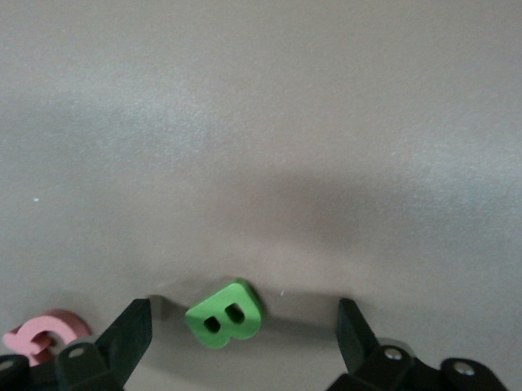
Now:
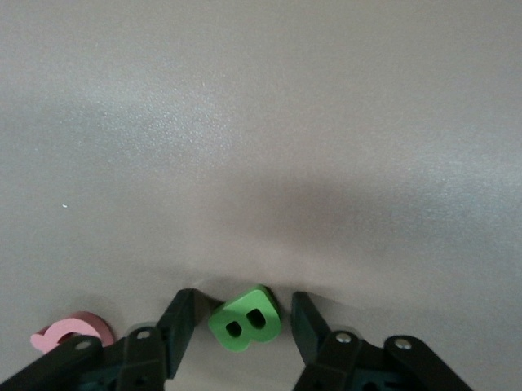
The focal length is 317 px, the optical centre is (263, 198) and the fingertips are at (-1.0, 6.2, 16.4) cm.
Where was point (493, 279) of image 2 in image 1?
[499, 279]
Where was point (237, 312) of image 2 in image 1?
[215, 307]
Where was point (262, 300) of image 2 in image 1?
[240, 293]
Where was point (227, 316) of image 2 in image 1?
[204, 311]
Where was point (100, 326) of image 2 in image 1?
[76, 324]
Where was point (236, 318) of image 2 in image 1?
[214, 313]
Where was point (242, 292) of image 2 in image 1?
[220, 286]
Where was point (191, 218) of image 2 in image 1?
[166, 210]
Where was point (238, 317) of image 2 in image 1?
[216, 312]
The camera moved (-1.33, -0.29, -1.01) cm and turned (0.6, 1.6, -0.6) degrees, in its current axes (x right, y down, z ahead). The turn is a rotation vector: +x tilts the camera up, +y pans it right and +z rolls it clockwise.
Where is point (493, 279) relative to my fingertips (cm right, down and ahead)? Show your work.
In image 1: (499, 279)
Lens distortion: small
Corrected for the turn = (499, 279) rotated by (-0.6, -1.6, 0.6) degrees = (485, 283)
Shift in x = 485 − 493 = -8 px, too small to triangulate
Depth ≈ 14.5 cm
Right of the camera = (x − centre x) × depth / focal length = (493 − 263) × 14.5 / 317 = 10.5 cm
Down from the camera = (y − centre y) × depth / focal length = (279 − 198) × 14.5 / 317 = 3.7 cm
Offset = (right, down, depth) − fingertips = (10.5, 3.7, 14.5) − (-1.0, 6.2, 16.4) = (11.5, -2.5, -1.9) cm
If I closed now, would that point be between the fingertips? no
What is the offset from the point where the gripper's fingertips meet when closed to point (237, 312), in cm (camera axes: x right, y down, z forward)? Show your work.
In image 1: (215, 307)
Lens distortion: small
Corrected for the turn = (215, 307) rotated by (-0.6, -1.6, 0.6) degrees = (205, 311)
Shift in x = 205 − 237 = -32 px
Pixels from centre = 205 − 263 = -58 px
Depth = (focal length × move right − pixels from centre × move ahead) / shift = (317 × (-1.33) − (-58) × (-1.01)) / (-32) = (-421.61 − 58.58) / (-32) = -480.19 / (-32) = 15.0 cm
Right of the camera = (x − centre x) × depth / focal length = (237 − 263) × 15.0 / 317 = -1.2 cm
Down from the camera = (y − centre y) × depth / focal length = (312 − 198) × 15.0 / 317 = 5.4 cm
Offset = (right, down, depth) − fingertips = (-1.2, 5.4, 15.0) − (-1.0, 6.2, 16.4) = (-0.2, -0.8, -1.4) cm
If I closed now, would that point be between the fingertips? yes
